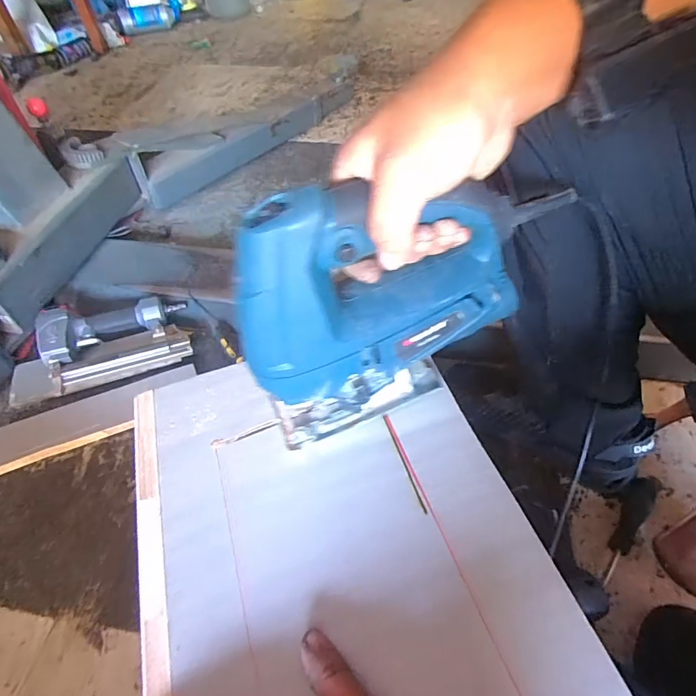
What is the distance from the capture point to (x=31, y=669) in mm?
466

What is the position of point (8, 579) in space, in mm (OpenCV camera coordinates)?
(-406, 277, 516)

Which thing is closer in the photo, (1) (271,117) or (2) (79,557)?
(2) (79,557)

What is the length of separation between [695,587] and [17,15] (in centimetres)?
223.3

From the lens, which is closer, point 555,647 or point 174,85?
point 555,647

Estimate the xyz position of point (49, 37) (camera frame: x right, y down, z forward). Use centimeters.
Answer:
(-102.9, -107.0, 148.4)

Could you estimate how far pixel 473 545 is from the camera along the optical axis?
1.005 feet

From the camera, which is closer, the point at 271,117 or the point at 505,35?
the point at 505,35

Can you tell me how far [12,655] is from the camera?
1.551 ft

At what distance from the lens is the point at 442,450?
357 millimetres

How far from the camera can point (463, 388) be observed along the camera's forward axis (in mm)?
633

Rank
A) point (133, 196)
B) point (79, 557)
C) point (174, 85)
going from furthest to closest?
point (174, 85), point (133, 196), point (79, 557)

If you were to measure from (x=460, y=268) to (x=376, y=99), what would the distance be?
4.209 ft

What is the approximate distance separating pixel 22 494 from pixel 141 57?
1607 millimetres

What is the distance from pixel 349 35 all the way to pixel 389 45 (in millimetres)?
163

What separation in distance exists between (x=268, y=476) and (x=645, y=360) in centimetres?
63.5

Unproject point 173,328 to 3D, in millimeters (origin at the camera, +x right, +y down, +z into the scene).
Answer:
(-293, -33, 724)

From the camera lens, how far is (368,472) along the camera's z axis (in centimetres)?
35.1

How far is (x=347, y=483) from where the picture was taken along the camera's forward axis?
0.346 m

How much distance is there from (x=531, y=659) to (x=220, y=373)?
328mm

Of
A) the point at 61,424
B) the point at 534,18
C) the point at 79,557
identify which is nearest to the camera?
the point at 534,18

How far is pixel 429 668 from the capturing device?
0.271 m

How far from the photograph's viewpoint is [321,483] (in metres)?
0.347
